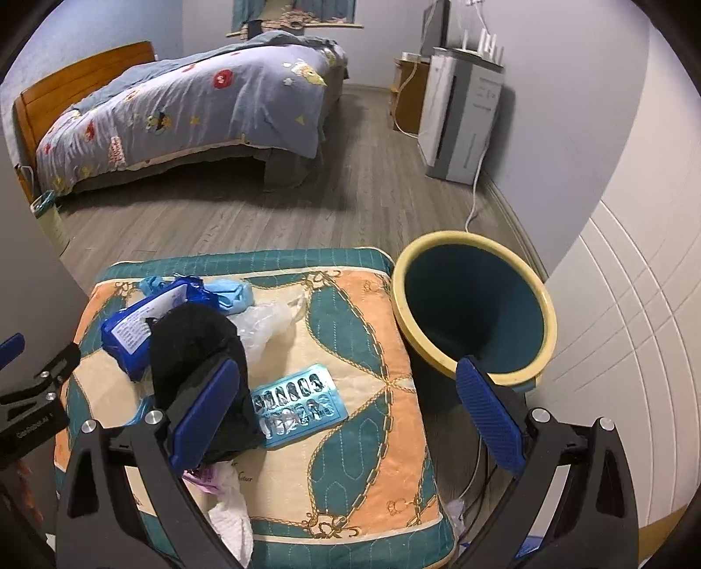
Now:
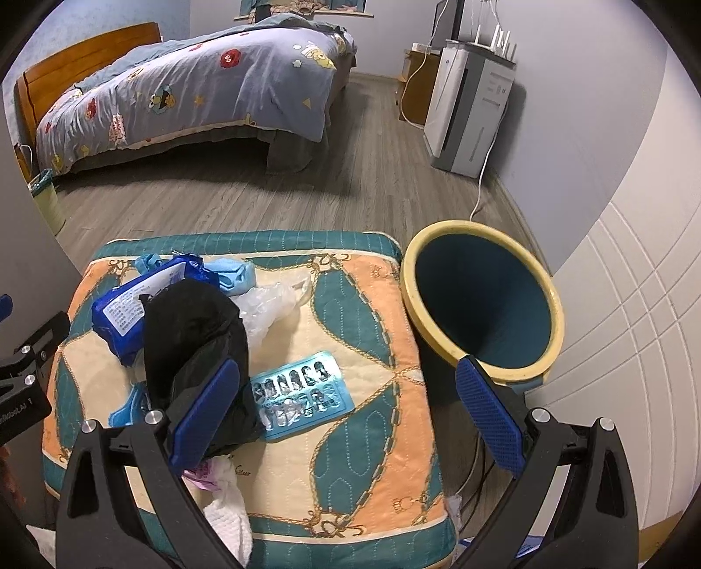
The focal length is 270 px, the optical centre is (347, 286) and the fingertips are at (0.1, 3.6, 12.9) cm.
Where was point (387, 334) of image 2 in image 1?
[378, 345]
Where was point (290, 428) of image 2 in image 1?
[288, 436]
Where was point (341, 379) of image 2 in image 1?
[335, 390]
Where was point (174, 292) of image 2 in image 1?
[177, 314]
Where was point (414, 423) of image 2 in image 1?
[406, 430]
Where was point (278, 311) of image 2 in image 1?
[275, 327]
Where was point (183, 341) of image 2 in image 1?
[186, 358]
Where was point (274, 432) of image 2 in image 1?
[274, 440]
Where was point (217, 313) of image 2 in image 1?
[215, 332]
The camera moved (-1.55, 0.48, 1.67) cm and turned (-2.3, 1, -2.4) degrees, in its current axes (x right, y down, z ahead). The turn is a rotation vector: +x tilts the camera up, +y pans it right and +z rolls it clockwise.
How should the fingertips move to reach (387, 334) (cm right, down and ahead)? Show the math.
Same point in image 1: (378, 345)
Lens distortion: small
With the camera's turn undone = (378, 345) rotated by (2.3, -1, 2.4) degrees = (371, 335)
Disparity in x = 371 - 387 = -16 px
Pixels from centre = 371 - 347 = 24 px
Depth = (focal length * move right - pixels from centre * move ahead) / disparity = (270 * (-1.55) - 24 * 1.67) / (-16) = (-418.5 - 40.08) / (-16) = -458.58 / (-16) = 28.7 cm
Right of the camera ~ 4.4 cm
Down from the camera ~ 5.1 cm
From the fingertips = (right, down, depth) - fingertips = (4.4, 5.1, 28.7) - (0.1, 3.6, 12.9) = (4.3, 1.5, 15.8) cm
Between the fingers? no
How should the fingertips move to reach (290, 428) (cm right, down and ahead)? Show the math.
Same point in image 1: (288, 436)
Lens distortion: too large to triangulate
Depth by eye ~ 22.0 cm
Right of the camera ~ -5.2 cm
Down from the camera ~ 13.1 cm
From the fingertips = (right, down, depth) - fingertips = (-5.2, 13.1, 22.0) - (0.1, 3.6, 12.9) = (-5.3, 9.5, 9.1) cm
Between the fingers? no
